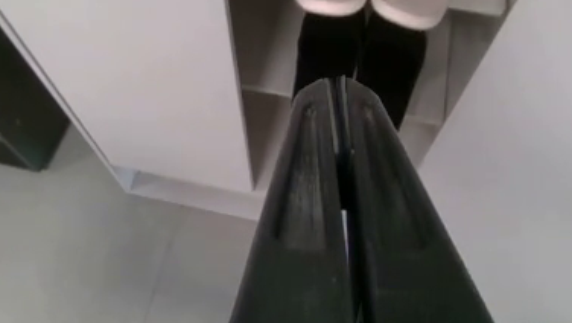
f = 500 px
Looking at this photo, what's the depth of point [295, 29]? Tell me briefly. Approximately 768 millimeters.
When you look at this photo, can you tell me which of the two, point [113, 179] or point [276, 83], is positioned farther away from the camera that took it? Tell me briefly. It's point [113, 179].
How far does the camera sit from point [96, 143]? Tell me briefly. Roughly 897 millimeters.
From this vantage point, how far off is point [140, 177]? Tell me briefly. Roughly 1085 millimeters.
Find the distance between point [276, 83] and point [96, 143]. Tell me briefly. That's roughly 369 millimeters.
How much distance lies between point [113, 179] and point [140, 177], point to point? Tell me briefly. Somewhere around 58 millimeters.
